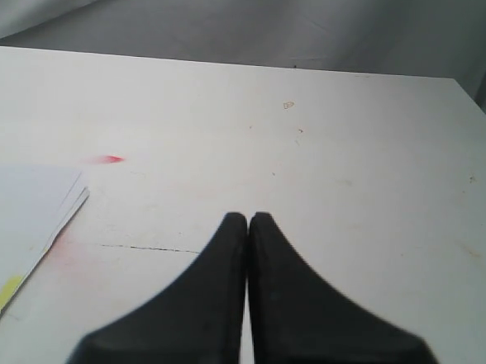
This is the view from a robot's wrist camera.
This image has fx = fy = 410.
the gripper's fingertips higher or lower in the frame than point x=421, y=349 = higher
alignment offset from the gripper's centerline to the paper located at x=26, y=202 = 196 mm to the left, 103 mm down
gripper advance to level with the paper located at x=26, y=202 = 236 mm
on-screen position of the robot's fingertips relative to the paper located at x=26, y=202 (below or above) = below
